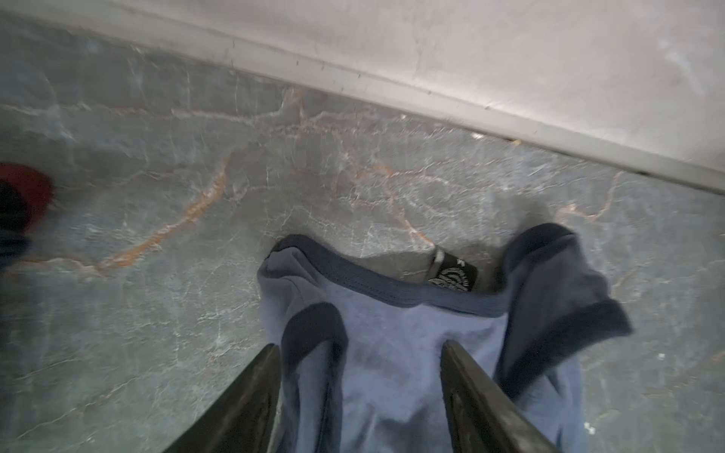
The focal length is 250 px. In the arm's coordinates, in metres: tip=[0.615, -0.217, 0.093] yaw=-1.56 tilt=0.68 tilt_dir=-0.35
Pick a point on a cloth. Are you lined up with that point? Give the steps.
Cloth: pixel (358, 327)
Spot straight below the gripper: (328, 324)
Gap right in the image: about 0.018 m
Gap up in the image: about -0.002 m
Image right, in the arm's axes = (cos(yaw), sin(yaw)) = (cos(-1.56), sin(-1.56)) = (0.011, -1.000)
Image up, in the arm's axes = (-sin(yaw), cos(yaw)) = (1.000, 0.011)
Move = gap right * image right + gap up * image up = 0.018 * (0.011, -1.000) + (-0.002) * (1.000, 0.011) = (-0.002, -0.018) m
Target = tip + move = (0.615, -0.217) + (-0.002, -0.018) = (0.613, -0.235) m
Distance to move = sqrt((-0.002)^2 + (-0.018)^2) = 0.018 m
Lined up (within 0.02 m)? 0.018 < 0.02, so yes
